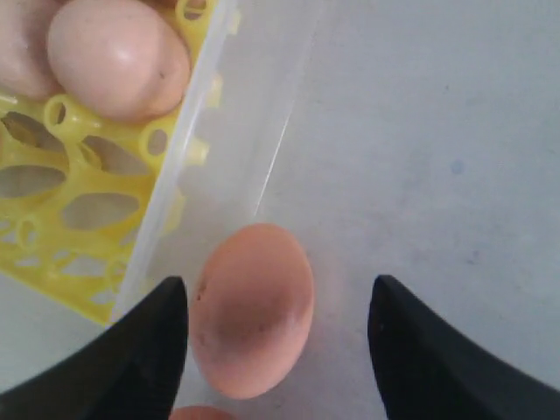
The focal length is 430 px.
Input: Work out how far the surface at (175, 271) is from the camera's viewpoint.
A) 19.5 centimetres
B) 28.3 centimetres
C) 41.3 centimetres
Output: A
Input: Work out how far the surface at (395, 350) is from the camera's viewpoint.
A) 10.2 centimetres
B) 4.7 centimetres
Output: A
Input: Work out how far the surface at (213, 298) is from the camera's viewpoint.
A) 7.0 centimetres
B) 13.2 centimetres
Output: B
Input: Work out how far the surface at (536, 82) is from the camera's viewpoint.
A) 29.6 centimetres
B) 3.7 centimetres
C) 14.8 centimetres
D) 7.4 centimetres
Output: C
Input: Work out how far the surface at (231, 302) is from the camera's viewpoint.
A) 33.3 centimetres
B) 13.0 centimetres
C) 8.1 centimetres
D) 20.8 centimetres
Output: B
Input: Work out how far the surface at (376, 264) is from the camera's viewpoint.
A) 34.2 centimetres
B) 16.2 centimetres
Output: B
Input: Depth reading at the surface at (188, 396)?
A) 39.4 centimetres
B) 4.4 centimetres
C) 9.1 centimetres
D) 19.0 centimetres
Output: D
